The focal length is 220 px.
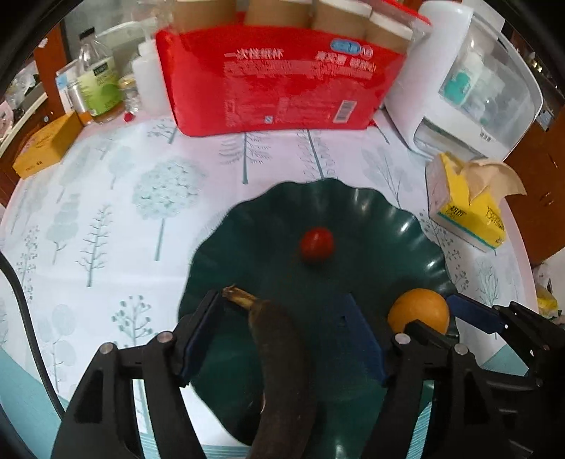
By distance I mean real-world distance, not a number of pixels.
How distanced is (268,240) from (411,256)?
0.456ft

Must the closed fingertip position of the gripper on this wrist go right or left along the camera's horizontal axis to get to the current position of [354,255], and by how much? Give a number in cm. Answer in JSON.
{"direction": "right", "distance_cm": 6.5}

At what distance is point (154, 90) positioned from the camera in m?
0.222

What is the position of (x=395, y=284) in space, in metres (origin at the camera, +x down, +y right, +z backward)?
(0.041, 0.105, -0.177)

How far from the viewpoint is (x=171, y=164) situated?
0.217 metres

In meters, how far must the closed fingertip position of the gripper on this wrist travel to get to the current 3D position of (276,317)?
0.017

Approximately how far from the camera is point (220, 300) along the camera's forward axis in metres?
0.107

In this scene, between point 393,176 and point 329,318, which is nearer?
point 329,318

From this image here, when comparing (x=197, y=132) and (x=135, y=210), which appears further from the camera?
(x=197, y=132)

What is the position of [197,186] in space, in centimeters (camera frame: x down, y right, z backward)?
(-5.4, -8.6, -20.8)

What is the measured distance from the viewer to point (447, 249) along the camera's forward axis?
21.3 centimetres

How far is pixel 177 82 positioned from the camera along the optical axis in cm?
15.7

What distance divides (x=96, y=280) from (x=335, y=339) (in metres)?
0.224

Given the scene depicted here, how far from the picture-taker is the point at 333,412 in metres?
0.126

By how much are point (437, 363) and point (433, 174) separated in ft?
0.911

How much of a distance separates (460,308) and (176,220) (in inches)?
10.23

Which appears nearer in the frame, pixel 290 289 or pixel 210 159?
pixel 290 289

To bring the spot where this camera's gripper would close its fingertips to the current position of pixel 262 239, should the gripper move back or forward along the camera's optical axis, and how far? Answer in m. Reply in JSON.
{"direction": "forward", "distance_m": 0.046}

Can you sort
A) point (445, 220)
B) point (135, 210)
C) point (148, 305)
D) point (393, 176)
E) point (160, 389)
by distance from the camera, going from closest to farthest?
point (160, 389) → point (148, 305) → point (135, 210) → point (445, 220) → point (393, 176)

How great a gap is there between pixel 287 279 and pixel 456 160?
0.885 ft

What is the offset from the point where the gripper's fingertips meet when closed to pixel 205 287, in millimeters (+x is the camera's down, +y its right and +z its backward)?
(0, -54, -16)

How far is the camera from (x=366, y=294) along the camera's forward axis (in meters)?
0.170

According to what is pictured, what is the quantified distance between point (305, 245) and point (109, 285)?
0.182 meters

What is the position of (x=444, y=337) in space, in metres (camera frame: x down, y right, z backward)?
(0.057, 0.094, -0.089)

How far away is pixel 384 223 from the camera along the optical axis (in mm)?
193

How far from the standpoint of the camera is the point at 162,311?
15.1 centimetres

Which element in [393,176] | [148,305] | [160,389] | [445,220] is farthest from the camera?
[393,176]
